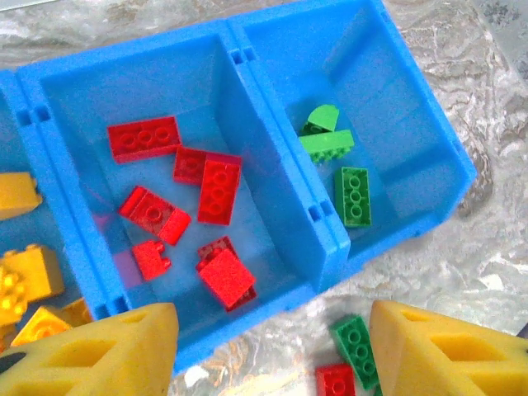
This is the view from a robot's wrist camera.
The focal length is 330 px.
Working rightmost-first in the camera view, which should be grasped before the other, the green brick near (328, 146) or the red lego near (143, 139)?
the green brick
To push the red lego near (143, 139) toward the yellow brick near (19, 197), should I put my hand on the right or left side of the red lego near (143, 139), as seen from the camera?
right
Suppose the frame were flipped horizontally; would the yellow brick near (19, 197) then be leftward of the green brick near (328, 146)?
no
